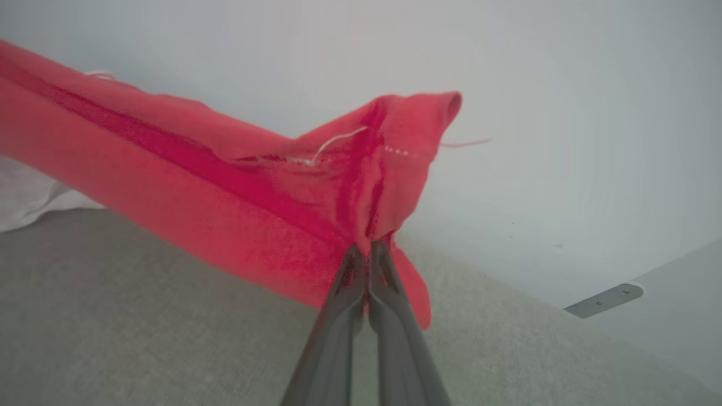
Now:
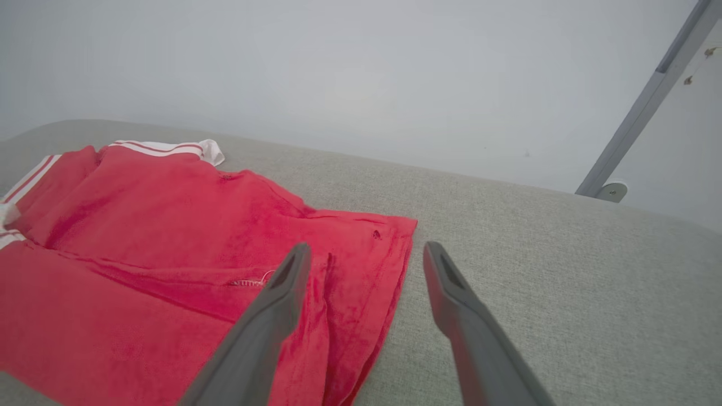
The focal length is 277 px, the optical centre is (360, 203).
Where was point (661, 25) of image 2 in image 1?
out of view
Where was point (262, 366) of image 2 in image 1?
on the gripper
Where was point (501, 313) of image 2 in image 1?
out of view
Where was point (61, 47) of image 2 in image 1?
out of view
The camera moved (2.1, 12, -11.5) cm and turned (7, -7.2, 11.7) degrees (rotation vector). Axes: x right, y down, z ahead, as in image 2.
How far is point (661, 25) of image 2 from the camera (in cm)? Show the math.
Same point in image 1: out of view, so can't triangulate
Estimated depth ~ 31.8 cm
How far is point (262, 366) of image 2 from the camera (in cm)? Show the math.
Same point in image 1: it moves with the camera, so can't triangulate
Estimated depth ~ 6.6 cm
